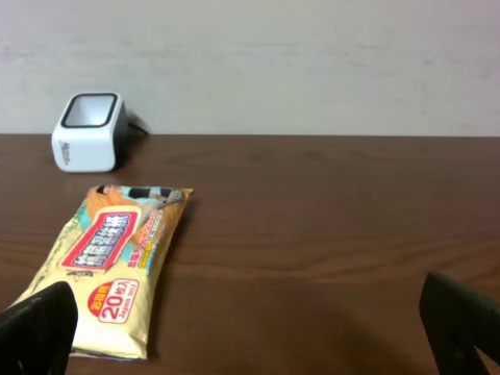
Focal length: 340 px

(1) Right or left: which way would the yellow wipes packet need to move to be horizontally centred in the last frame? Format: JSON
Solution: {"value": "right"}
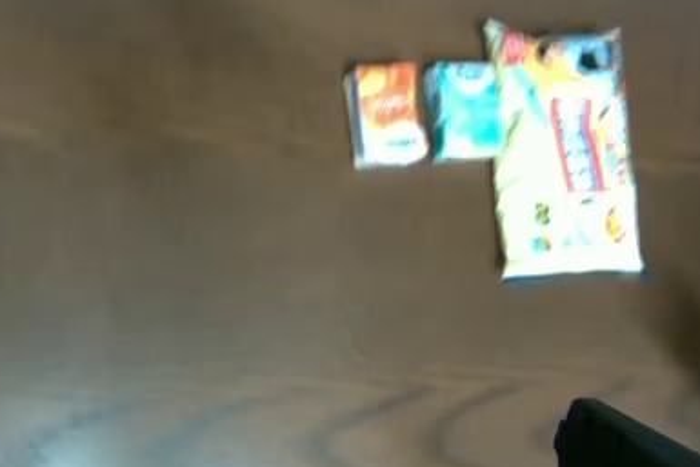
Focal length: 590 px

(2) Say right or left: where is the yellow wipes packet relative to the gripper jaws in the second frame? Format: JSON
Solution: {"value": "right"}
